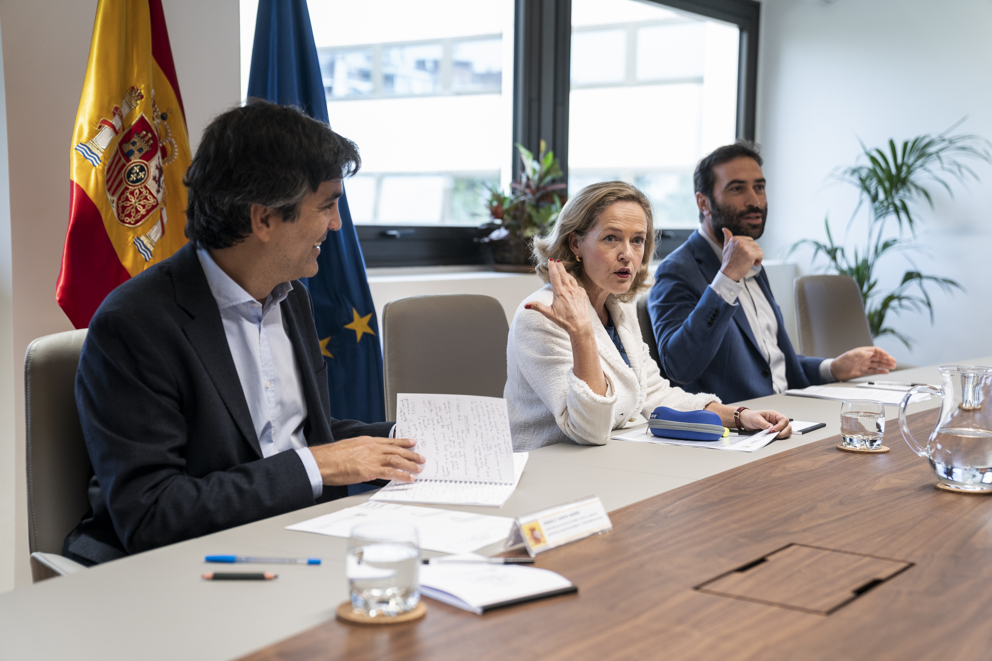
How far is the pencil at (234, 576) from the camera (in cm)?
101.3
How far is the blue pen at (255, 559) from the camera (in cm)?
106.1
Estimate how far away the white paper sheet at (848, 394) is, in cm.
252.1
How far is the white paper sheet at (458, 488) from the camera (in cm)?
140.3
